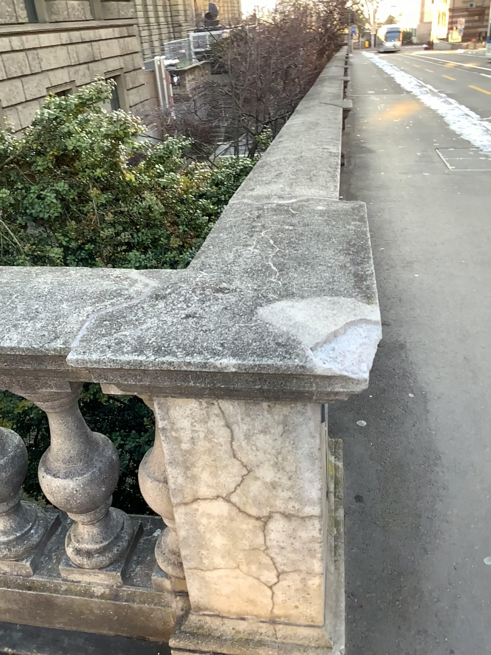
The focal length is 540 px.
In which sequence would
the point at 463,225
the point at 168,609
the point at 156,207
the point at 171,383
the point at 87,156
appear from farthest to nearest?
the point at 463,225, the point at 156,207, the point at 87,156, the point at 168,609, the point at 171,383

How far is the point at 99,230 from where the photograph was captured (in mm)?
2723

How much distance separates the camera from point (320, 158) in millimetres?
2195

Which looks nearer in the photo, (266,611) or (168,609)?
(266,611)

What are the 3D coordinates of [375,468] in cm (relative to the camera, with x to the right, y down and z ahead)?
(52, 58, 212)

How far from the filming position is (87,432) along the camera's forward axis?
137 centimetres

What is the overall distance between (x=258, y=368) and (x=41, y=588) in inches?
44.9

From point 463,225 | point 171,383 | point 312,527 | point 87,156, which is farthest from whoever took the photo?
point 463,225

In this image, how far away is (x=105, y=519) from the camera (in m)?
1.50

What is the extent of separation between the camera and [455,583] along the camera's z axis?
5.45 feet

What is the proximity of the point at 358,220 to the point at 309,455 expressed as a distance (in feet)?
2.13

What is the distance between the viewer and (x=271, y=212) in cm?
152

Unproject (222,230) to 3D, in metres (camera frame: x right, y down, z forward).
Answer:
(-0.06, -0.24, 1.44)

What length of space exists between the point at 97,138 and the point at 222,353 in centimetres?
187

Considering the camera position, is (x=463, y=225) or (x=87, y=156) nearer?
(x=87, y=156)

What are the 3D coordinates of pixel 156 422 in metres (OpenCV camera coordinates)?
(-0.19, 0.22, 1.16)

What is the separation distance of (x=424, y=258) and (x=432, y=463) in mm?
2295

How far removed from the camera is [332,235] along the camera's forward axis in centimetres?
135

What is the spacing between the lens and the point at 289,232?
137 centimetres

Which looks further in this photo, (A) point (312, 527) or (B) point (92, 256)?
(B) point (92, 256)

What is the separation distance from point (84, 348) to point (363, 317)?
0.50m

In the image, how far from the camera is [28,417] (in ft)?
8.19

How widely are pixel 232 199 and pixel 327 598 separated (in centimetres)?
117
